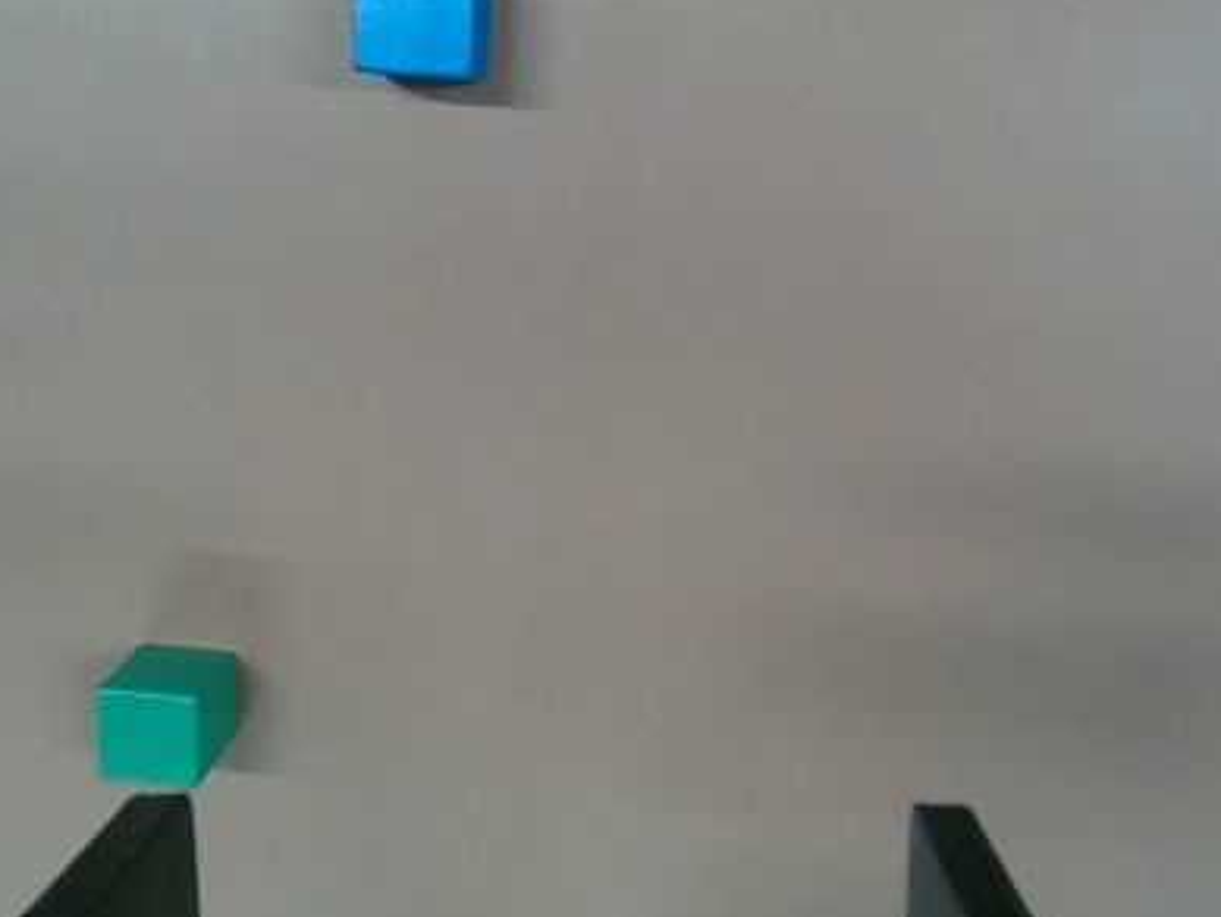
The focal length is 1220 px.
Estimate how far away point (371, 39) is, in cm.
49.9
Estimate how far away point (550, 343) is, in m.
0.57
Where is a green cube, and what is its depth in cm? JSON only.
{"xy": [174, 698], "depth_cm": 57.1}
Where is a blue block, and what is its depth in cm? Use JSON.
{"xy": [419, 1], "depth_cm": 49.6}
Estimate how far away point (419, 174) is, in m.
0.56
